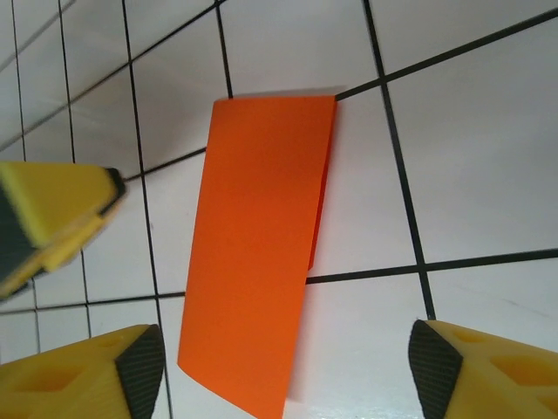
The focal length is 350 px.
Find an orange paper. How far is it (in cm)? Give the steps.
Position in the image: (268, 146)
Edges: (230, 401), (275, 98)
Size in pixels = √((275 − 230)² + (401 − 98)²) = 306 px
Real size ≈ 20.2 cm
Depth = focal length × real size ÷ size in pixels = 350 × 20.2 ÷ 306 = 23.1 cm
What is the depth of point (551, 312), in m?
0.14
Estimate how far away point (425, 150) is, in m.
0.17
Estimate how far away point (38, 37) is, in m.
0.38
